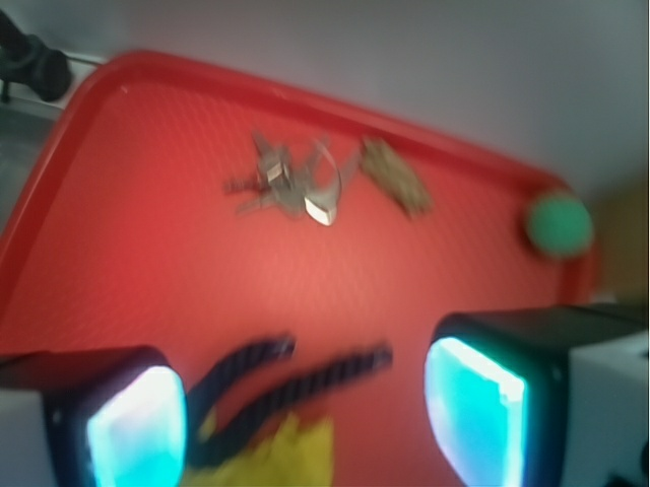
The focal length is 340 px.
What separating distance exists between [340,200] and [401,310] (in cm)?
8.7

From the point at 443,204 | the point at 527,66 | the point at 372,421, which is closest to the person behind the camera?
the point at 527,66

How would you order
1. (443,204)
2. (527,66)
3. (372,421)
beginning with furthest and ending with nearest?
(443,204) > (372,421) > (527,66)

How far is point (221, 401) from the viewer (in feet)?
0.687

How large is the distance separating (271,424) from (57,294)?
173 millimetres

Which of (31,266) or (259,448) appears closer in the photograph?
(259,448)

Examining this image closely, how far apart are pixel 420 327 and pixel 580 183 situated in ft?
0.526

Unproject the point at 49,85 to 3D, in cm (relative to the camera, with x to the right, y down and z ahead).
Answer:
(-20.8, -13.1, 24.7)

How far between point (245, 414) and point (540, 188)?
10.10 inches

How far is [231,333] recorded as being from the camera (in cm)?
22.0

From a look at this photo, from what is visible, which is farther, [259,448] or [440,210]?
[440,210]

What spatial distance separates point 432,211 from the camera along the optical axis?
0.239m

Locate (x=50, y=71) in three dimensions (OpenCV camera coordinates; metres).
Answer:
(-0.204, -0.140, 0.242)

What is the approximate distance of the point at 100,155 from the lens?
24.7 centimetres

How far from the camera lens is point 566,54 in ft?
0.530

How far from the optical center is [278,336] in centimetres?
21.9

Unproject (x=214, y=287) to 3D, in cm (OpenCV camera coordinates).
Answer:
(-6.4, 2.7, 22.6)

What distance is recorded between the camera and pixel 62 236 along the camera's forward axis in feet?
0.768

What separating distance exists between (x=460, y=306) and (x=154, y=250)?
0.214m

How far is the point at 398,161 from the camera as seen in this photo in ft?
0.764

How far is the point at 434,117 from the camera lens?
23.1 cm

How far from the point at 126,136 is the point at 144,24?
0.270ft

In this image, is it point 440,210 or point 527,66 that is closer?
point 527,66
